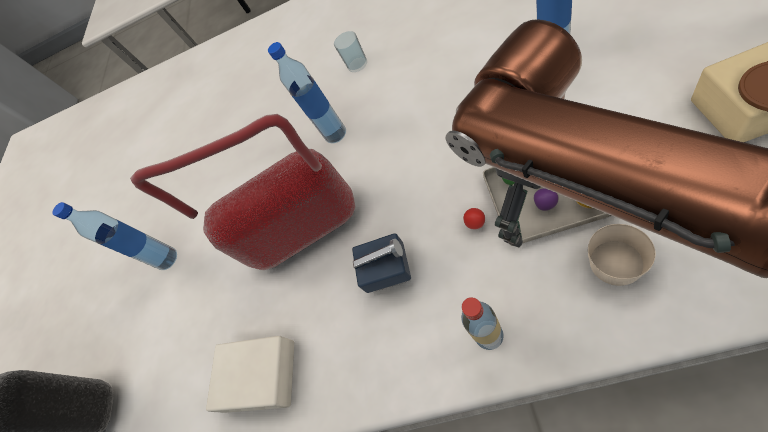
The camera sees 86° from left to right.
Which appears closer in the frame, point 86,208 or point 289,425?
point 289,425

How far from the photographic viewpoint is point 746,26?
0.850 meters

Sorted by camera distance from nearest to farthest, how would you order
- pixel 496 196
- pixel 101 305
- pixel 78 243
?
pixel 496 196 < pixel 101 305 < pixel 78 243

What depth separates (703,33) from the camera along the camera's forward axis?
2.873 feet

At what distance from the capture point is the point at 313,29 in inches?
53.82

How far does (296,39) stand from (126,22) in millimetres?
1098

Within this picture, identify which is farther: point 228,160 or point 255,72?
point 255,72

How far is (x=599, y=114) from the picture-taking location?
1.016 ft

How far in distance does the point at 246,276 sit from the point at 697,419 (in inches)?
51.36

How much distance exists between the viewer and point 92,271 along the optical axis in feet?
3.937

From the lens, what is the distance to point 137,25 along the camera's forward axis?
3578mm

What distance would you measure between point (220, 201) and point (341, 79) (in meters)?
0.564

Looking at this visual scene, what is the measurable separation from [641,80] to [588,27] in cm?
20.5

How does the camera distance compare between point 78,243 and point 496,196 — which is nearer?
point 496,196

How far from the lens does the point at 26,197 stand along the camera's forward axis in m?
1.507

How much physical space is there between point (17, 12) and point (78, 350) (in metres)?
4.105

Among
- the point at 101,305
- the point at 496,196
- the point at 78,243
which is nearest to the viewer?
the point at 496,196

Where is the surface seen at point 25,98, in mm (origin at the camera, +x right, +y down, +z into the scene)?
(-2490, -816, 2866)

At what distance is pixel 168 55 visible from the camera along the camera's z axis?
124.13 inches

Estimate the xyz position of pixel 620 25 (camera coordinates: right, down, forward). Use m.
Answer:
(0.548, -0.442, 0.957)

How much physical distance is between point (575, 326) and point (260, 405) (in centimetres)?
58.9

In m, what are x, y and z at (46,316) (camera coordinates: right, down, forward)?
(-0.965, 0.287, 1.180)

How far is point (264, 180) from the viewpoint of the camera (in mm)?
811
